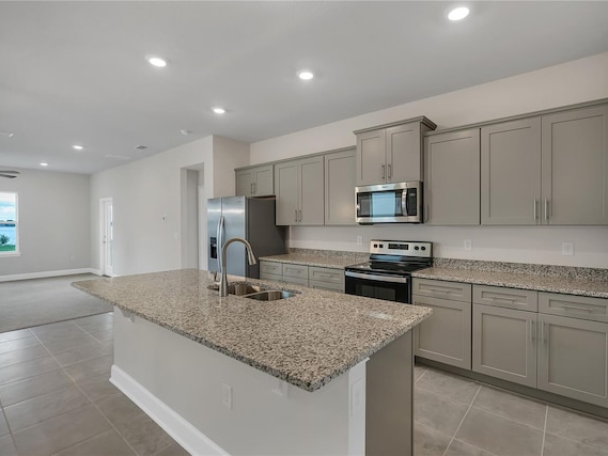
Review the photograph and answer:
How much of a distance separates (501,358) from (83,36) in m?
3.92

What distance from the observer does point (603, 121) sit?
7.34ft

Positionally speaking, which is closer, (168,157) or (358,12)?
(358,12)

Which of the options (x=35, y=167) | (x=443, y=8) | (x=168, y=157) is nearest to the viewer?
(x=443, y=8)

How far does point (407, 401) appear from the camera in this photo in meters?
1.63

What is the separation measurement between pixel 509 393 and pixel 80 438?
3.07 meters

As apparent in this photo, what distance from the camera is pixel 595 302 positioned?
81.6 inches

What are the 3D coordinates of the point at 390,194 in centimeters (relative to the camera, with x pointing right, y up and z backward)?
(89, 34, -326)

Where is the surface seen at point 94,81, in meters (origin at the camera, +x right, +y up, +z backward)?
(-1.95, 1.36, -3.03)

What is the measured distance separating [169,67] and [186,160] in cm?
272

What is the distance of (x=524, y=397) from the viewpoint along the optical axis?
2.40 meters

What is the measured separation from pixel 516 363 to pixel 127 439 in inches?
109

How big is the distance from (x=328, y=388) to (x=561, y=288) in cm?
200

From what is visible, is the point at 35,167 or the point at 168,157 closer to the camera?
the point at 168,157

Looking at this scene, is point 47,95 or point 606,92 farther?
point 47,95

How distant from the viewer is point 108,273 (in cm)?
828

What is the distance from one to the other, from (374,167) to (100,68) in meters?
2.65

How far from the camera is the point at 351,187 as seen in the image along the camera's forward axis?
3.74 m

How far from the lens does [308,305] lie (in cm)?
176

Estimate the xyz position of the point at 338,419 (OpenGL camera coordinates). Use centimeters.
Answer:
(13, -70, -116)

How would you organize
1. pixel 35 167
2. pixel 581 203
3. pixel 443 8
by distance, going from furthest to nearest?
pixel 35 167, pixel 581 203, pixel 443 8

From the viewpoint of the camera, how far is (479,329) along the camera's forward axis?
254 cm

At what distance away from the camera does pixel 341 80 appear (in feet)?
9.77
